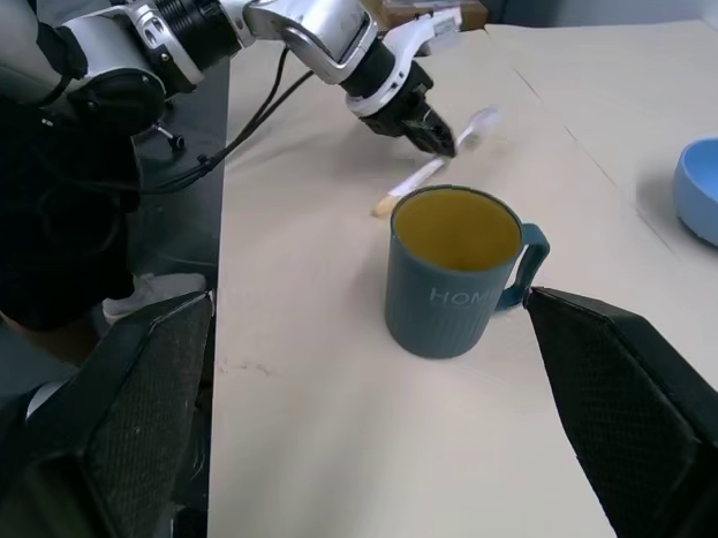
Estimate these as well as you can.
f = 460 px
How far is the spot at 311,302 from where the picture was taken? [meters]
0.351m
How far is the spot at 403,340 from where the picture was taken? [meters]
0.311m
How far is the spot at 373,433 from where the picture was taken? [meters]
0.281m
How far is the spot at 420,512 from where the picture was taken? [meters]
0.251m
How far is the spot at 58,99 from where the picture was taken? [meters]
0.310m
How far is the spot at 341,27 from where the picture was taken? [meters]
0.333m
